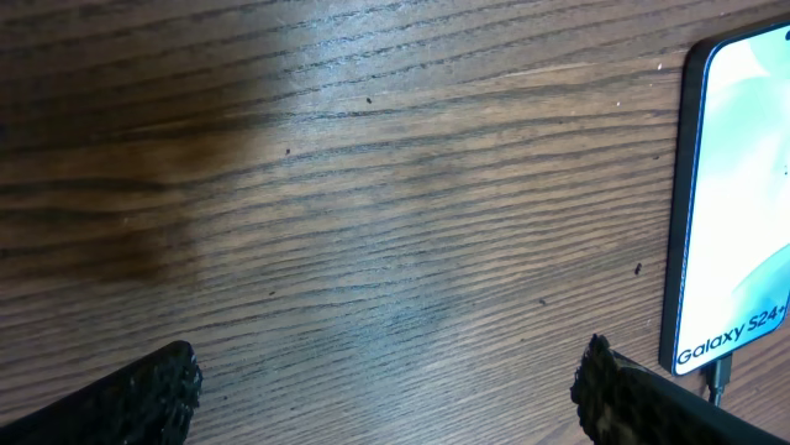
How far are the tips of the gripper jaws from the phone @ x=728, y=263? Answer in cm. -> 17.1 centimeters
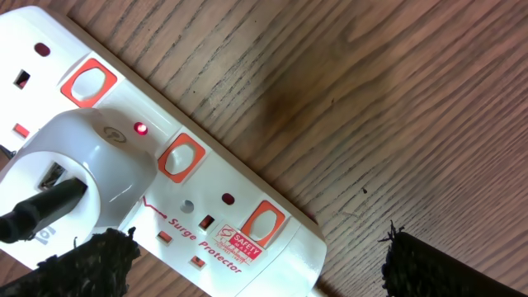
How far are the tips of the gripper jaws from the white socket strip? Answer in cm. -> 5.0 centimeters
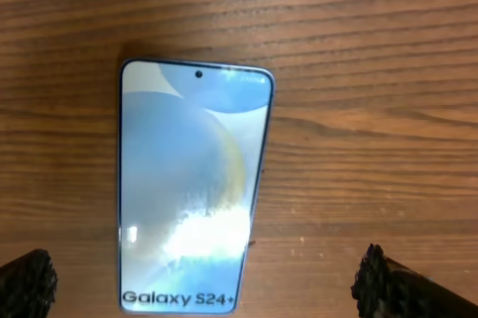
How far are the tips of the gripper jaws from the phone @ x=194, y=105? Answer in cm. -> 8.2 centimeters
